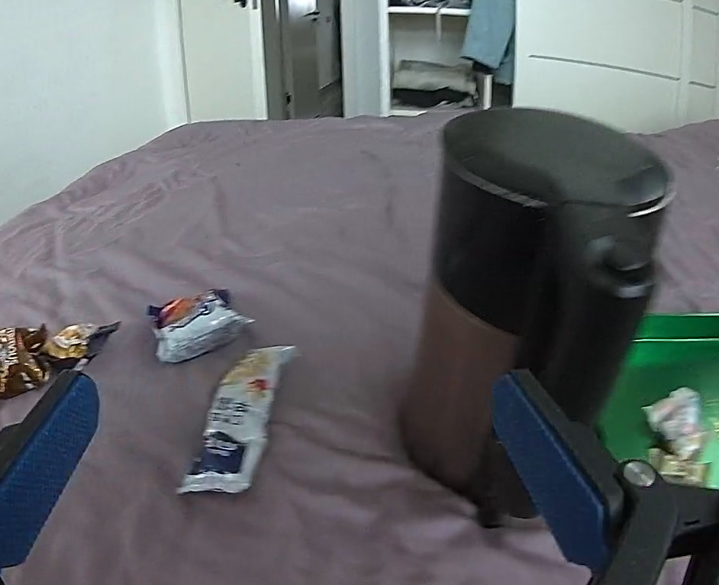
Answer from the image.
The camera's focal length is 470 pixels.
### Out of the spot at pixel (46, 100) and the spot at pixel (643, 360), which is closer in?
spot at pixel (643, 360)

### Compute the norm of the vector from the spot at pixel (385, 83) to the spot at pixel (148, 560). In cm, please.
147.5

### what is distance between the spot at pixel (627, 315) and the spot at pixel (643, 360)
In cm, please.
32.2

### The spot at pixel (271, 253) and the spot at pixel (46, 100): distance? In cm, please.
127.6

